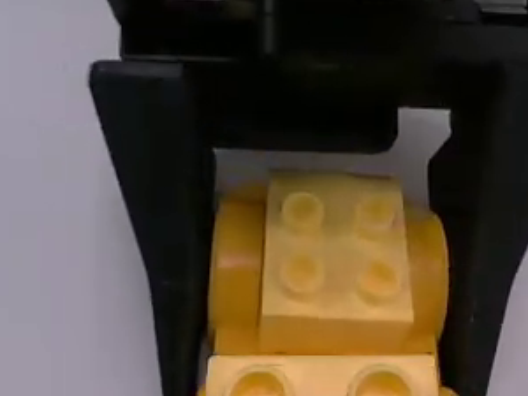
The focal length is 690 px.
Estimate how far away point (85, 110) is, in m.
0.217
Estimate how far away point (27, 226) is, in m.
0.189
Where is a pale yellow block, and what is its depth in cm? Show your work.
Location: (337, 287)
Edges: (264, 263), (409, 263)
Span in pixels = 409 − 264 = 145 px
Real span ≈ 3.1 cm
Distance from the camera = focal length × real span / span in pixels = 690 × 3.1 / 145 = 14.8 cm
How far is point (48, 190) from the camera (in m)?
0.198
